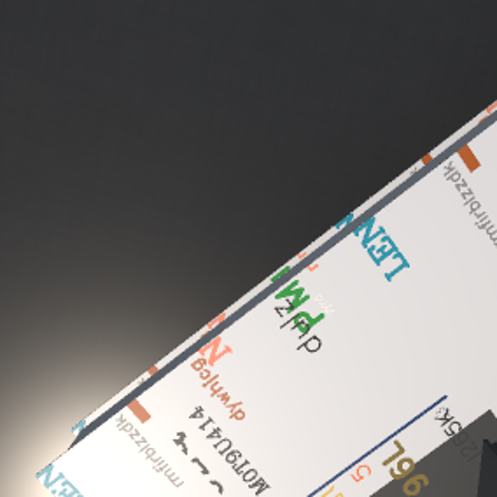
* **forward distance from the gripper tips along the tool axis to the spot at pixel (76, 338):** 0.023 metres
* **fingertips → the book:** 0.052 metres
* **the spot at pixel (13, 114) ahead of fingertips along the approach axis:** 0.026 metres
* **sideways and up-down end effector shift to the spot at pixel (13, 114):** 0.040 metres to the left and 0.070 metres up
